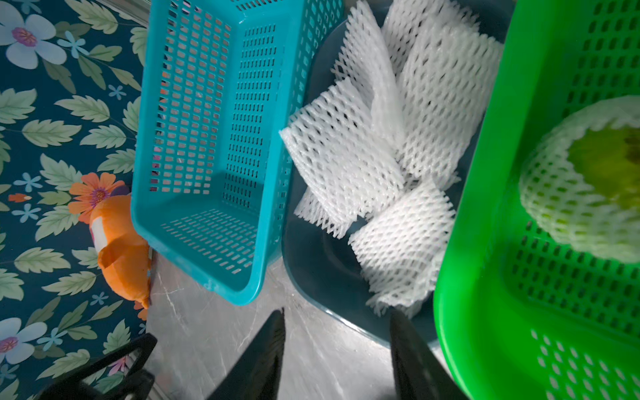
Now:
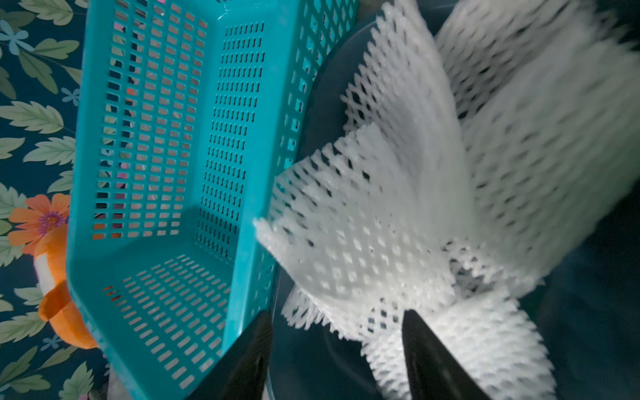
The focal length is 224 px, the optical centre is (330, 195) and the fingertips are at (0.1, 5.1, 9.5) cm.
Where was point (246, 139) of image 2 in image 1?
[262, 114]
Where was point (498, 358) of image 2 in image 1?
[430, 224]
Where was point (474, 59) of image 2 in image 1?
[402, 38]
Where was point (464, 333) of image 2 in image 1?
[409, 211]
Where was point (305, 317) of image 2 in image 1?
[309, 213]
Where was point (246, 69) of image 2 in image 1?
[262, 61]
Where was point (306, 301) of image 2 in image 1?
[310, 203]
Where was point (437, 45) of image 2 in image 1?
[382, 30]
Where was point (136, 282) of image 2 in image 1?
[182, 222]
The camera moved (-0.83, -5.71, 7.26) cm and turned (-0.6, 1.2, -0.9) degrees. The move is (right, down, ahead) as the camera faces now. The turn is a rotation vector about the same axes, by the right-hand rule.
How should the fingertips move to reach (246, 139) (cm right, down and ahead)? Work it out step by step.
Match in image 1: (262, 114)
Lens distortion: small, but non-square pixels can throw off triangulation
Depth ≈ 25.6 cm
Right of the camera ≈ -9.6 cm
Down from the camera ≈ -5.9 cm
From the fingertips = (right, down, depth) − fingertips = (-9.6, -5.9, 25.6) − (0.1, 5.1, 9.5) = (-9.7, -11.0, 16.1) cm
Between the fingers? no
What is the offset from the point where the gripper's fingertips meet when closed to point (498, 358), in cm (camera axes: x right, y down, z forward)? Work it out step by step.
Match in image 1: (430, 224)
Lens distortion: small
Without the rotation = (430, 224) rotated by (0.6, -1.2, 0.9) degrees = (424, 223)
Disparity in y = 223 − 358 = -135 px
Pixels from centre = 223 − 195 = 28 px
Depth = (focal length × move down − pixels from centre × move ahead) / disparity = (224 × (-5.71) − 28 × 7.26) / (-135) = (-1279.04 − 203.28) / (-135) = -1482.32 / (-135) = 11.0 cm
Right of the camera ≈ 8.2 cm
Down from the camera ≈ 7.5 cm
From the fingertips = (right, down, depth) − fingertips = (8.2, 7.5, 11.0) − (0.1, 5.1, 9.5) = (8.1, 2.4, 1.5) cm
Between the fingers? no
